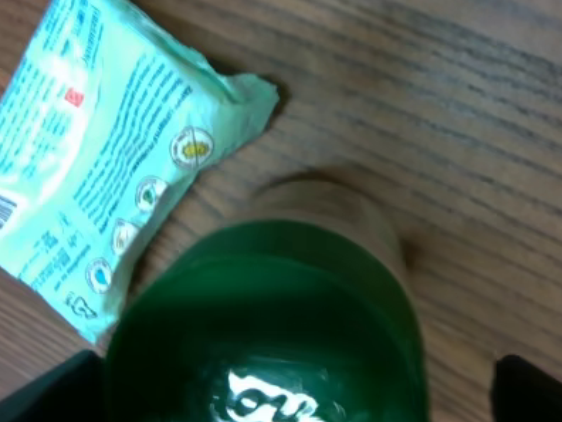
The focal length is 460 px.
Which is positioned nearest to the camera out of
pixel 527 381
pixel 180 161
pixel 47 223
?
pixel 527 381

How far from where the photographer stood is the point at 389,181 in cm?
15.8

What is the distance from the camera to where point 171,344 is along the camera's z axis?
85 millimetres

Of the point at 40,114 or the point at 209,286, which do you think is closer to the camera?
the point at 209,286

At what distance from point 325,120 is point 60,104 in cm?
8.5

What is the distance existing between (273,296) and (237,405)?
2.2 cm

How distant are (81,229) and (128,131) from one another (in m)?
0.040

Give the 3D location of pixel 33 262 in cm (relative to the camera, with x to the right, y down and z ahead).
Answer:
(-8.6, 1.8, 16.7)

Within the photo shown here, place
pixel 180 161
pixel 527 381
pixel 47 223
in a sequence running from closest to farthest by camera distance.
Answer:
1. pixel 527 381
2. pixel 180 161
3. pixel 47 223

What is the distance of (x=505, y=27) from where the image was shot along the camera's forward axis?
0.141 metres

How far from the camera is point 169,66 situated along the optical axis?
0.423 ft

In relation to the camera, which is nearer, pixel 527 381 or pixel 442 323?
pixel 527 381

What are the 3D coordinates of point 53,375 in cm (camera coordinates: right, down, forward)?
(-3.8, 2.8, 8.0)

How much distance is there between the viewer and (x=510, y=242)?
0.507ft

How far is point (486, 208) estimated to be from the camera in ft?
0.504

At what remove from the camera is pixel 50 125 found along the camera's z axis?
151 mm

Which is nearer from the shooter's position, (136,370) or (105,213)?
(136,370)

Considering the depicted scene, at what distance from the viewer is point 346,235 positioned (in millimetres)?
103

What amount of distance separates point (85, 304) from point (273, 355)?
10.4 cm

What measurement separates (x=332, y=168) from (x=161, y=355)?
0.095 m

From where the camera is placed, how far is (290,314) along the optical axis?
0.266 ft

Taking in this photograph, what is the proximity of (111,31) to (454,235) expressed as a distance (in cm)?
12.6

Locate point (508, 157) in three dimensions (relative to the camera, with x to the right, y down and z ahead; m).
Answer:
(0.076, -0.018, 0.149)
